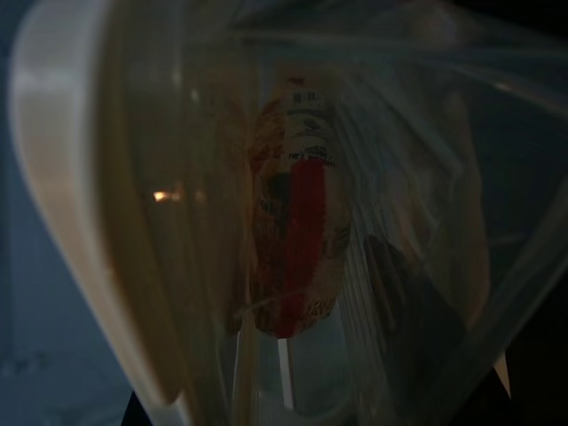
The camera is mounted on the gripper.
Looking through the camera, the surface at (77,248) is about 5 inches away.
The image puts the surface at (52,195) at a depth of 6 inches.
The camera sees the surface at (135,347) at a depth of 3 inches.
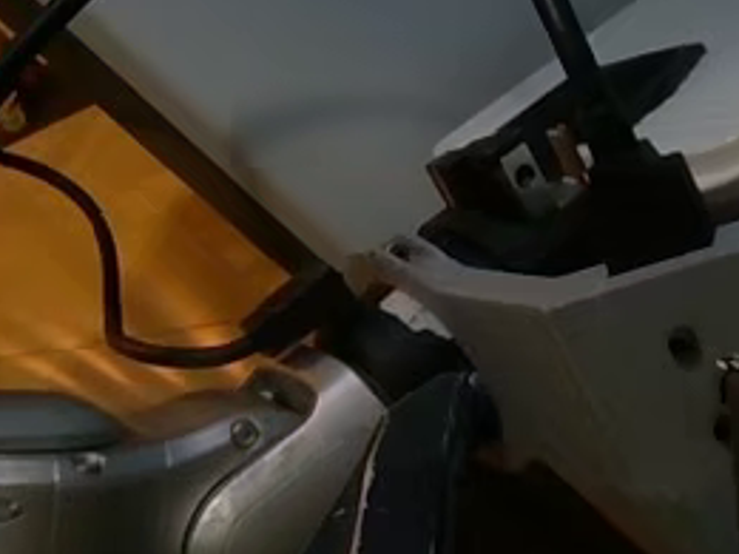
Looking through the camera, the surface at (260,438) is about 10 inches away.
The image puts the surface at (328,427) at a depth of 10 inches.
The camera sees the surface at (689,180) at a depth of 8 inches.
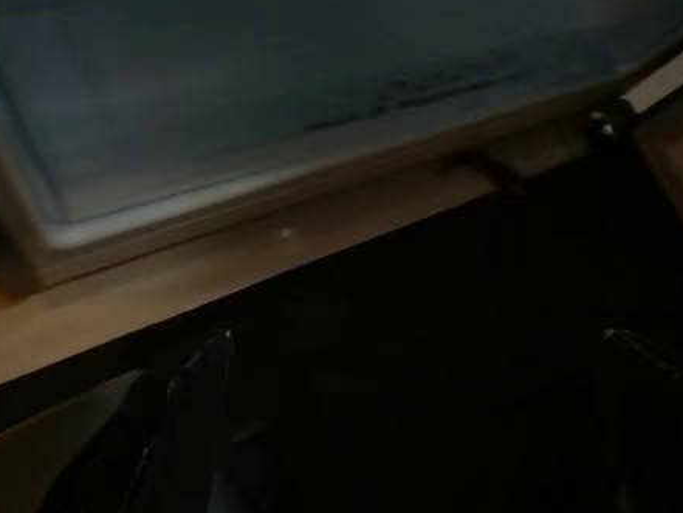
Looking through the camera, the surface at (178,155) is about 14 inches away.
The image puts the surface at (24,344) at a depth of 16 inches.
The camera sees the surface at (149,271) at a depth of 17 inches.
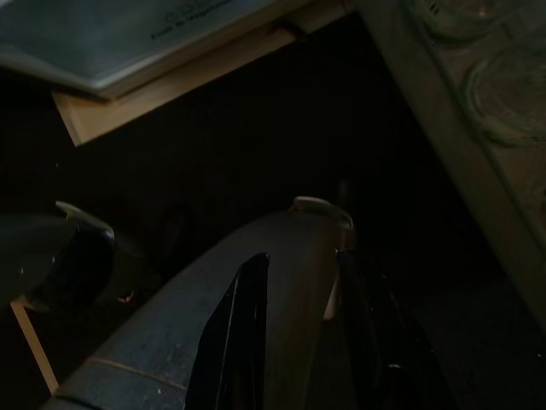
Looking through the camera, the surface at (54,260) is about 13 inches away.
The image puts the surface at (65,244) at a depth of 13 inches.
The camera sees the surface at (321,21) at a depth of 24 inches.
